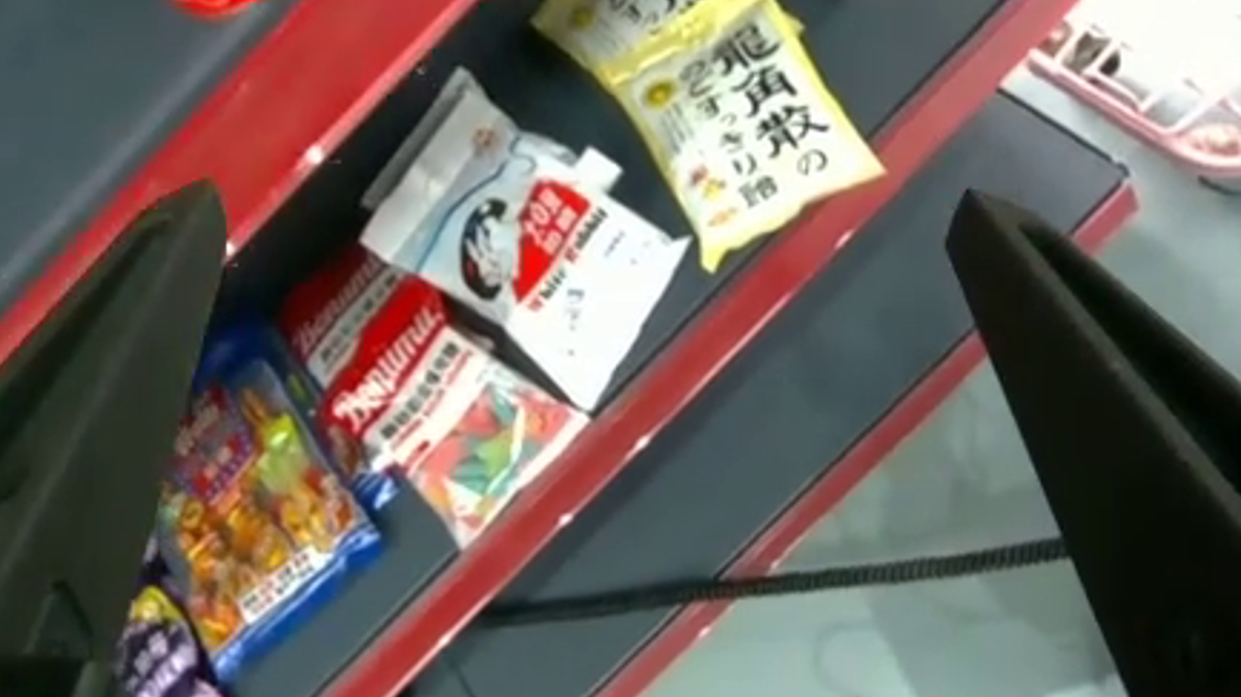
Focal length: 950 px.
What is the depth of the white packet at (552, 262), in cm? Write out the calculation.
Actual span ≈ 21.0 cm
Endpoints: (413, 160), (639, 326)
Span in the image = sqrt((639 - 413)^2 + (326 - 160)^2) = 280 px
Distance from the camera = focal length * actual span / span in the image = 950 * 21.0 / 280 = 71.2 cm
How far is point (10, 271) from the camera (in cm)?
30.9
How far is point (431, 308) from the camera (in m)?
0.682
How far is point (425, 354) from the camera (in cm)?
67.2
